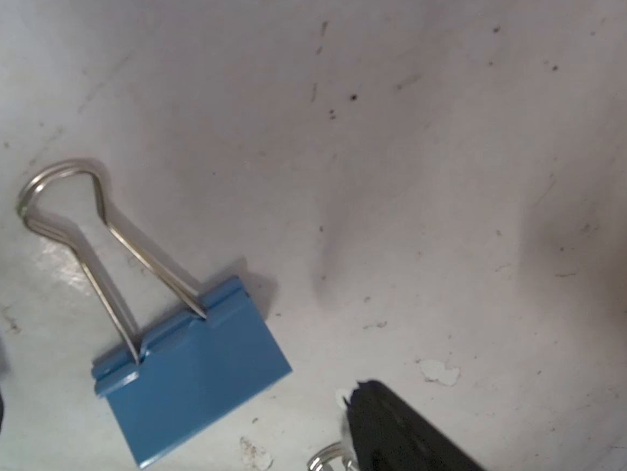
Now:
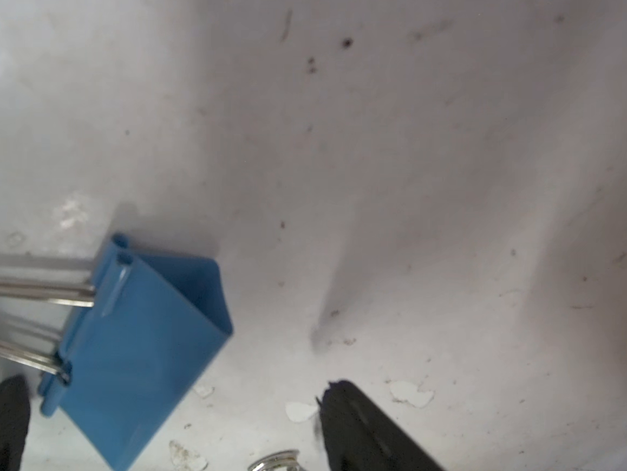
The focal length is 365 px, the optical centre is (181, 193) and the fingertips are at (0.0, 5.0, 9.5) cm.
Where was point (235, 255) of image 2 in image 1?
[288, 257]
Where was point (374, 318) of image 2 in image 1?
[398, 301]
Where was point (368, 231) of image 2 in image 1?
[384, 227]
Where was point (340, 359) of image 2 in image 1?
[376, 341]
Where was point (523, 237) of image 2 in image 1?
[503, 219]
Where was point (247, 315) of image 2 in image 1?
[298, 307]
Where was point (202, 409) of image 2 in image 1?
[267, 401]
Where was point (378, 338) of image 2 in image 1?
[404, 319]
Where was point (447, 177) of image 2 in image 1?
[436, 179]
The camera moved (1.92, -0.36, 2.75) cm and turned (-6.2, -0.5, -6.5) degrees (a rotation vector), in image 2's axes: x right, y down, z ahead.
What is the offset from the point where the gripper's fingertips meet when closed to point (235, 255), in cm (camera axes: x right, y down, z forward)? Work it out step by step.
Match in image 1: (288, 257)
Lens distortion: small
With the camera's turn undone = (288, 257) rotated by (6.2, 0.5, 6.5) degrees = (284, 229)
Disparity in x = 284 - 235 = 49 px
Pixels from centre = 284 - 181 = 103 px
Depth = (focal length · move right - pixels from centre · move ahead) / disparity = (365 · 1.92 - 103 · 2.75) / 49 = (700.8 - 283.25) / 49 = 417.55 / 49 = 8.5 cm
Right of the camera = (x - centre x) · depth / focal length = (235 - 181) · 8.5 / 365 = 1.3 cm
Down from the camera = (y - centre y) · depth / focal length = (255 - 193) · 8.5 / 365 = 1.4 cm
From the fingertips = (right, down, depth) - fingertips = (1.3, 1.4, 8.5) - (0.0, 5.0, 9.5) = (1.3, -3.6, -1.0) cm
Between the fingers? no
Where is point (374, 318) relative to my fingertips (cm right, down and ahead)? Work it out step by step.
Match in image 1: (398, 301)
Lens distortion: small
With the camera's turn undone = (398, 301) rotated by (6.2, 0.5, 6.5) degrees = (385, 283)
Disparity in y = 283 - 318 = -35 px
Pixels from centre = 283 - 193 = 90 px
Depth = (focal length · move down - pixels from centre · move ahead) / disparity = (365 · (-0.36) - 90 · 2.75) / (-35) = (-131.4 - 247.5) / (-35) = -378.9 / (-35) = 10.8 cm
Right of the camera ≈ 5.7 cm
Down from the camera ≈ 3.5 cm
From the fingertips = (right, down, depth) - fingertips = (5.7, 3.5, 10.8) - (0.0, 5.0, 9.5) = (5.7, -1.5, 1.3) cm
Between the fingers? no
